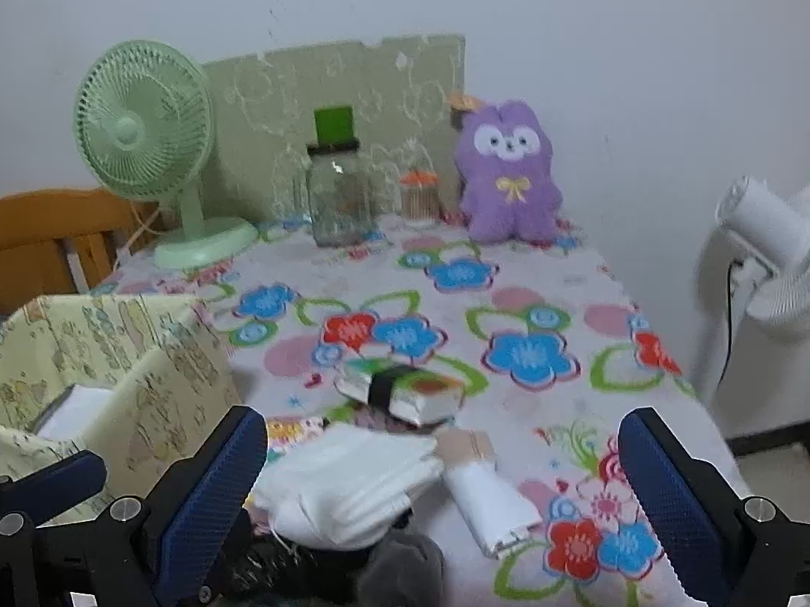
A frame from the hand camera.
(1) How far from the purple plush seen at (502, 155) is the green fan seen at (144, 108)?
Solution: 47 cm.
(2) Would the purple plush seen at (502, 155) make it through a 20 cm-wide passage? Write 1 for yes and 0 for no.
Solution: 1
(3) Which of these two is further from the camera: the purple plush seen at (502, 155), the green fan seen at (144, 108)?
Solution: The purple plush.
